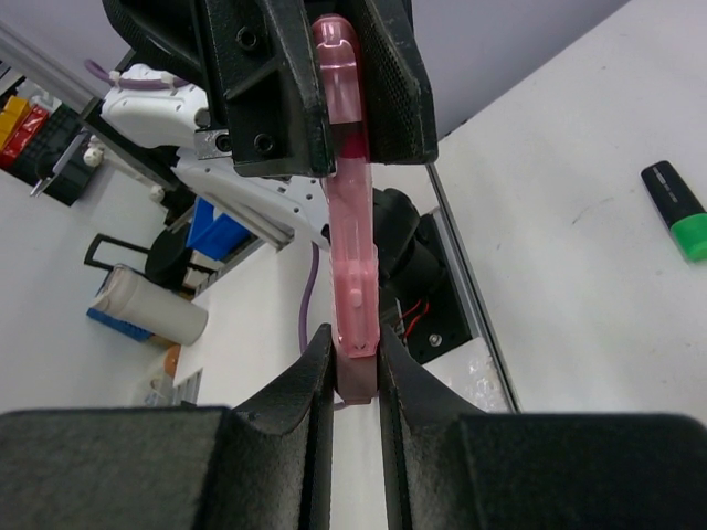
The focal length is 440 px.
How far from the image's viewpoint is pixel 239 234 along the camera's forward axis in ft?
3.436

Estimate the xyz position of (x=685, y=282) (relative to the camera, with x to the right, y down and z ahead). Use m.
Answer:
(0.252, 0.008, 0.334)

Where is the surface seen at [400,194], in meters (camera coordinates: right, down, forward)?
(0.037, -0.075, 0.426)

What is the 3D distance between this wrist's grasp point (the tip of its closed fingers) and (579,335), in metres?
0.291

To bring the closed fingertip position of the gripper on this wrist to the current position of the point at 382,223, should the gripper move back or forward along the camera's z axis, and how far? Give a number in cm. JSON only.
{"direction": "forward", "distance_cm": 26.0}

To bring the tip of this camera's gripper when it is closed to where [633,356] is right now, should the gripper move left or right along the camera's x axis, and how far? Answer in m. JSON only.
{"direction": "right", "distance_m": 0.212}

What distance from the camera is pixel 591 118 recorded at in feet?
1.568

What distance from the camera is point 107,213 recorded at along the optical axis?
271.7cm

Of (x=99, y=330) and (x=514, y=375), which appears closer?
(x=514, y=375)

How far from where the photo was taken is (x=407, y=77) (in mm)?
71

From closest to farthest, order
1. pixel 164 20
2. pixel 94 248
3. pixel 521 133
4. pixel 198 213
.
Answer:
pixel 164 20 < pixel 521 133 < pixel 198 213 < pixel 94 248

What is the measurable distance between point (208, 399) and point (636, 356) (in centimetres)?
61.9

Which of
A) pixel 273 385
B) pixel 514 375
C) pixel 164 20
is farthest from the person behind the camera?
pixel 514 375

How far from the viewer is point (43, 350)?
6.763 ft

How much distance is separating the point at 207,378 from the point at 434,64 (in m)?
0.620

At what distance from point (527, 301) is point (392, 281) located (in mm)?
137

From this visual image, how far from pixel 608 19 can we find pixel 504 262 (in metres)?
0.353

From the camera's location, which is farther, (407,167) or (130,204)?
(130,204)

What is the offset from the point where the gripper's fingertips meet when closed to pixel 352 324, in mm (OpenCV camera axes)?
(-1, -4, -33)

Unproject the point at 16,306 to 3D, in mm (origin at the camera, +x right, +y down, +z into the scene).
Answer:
(-1659, 166, 2057)

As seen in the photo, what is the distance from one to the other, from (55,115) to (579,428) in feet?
11.250

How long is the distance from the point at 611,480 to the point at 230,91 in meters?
0.130

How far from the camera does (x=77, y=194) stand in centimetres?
260.7

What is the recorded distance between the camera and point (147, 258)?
1.916m

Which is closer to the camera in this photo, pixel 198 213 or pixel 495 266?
pixel 495 266

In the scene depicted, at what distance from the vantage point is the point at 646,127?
42.5cm

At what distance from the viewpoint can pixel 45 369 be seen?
2036 millimetres
